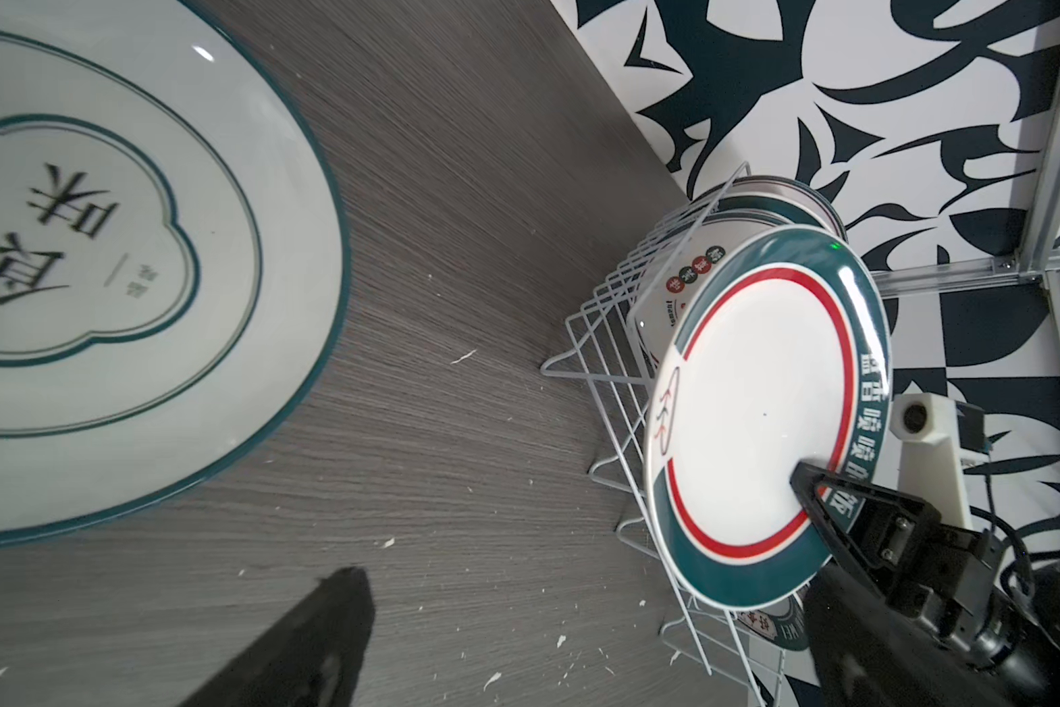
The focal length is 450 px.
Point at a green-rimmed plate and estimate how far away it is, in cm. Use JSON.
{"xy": [770, 393], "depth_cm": 27.4}
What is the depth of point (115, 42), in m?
0.160
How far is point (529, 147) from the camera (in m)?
0.389
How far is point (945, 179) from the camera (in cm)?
61.3
